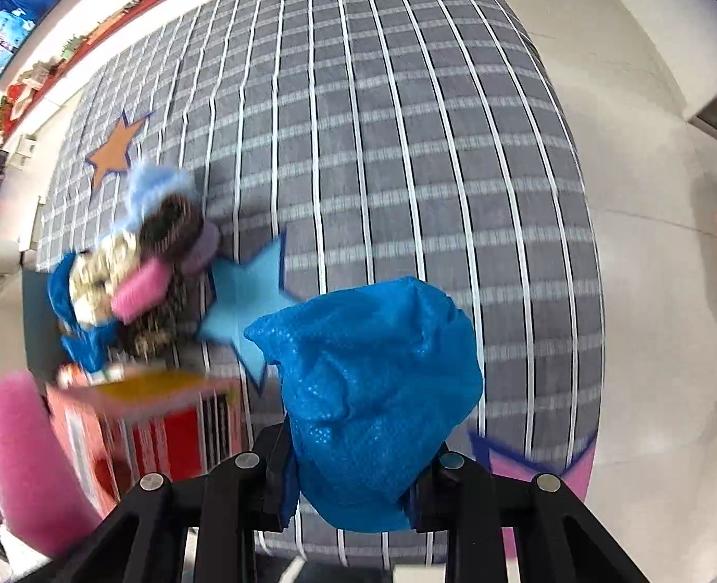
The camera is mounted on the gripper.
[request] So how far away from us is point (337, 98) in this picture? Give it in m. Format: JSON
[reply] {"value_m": 0.264}
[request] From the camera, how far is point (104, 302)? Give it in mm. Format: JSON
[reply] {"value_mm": 219}
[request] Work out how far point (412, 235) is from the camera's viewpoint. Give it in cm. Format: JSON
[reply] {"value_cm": 24.3}
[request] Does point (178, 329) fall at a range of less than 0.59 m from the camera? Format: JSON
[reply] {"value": true}
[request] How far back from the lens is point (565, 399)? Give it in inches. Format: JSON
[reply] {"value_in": 8.1}
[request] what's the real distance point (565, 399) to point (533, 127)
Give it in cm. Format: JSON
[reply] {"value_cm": 23.0}
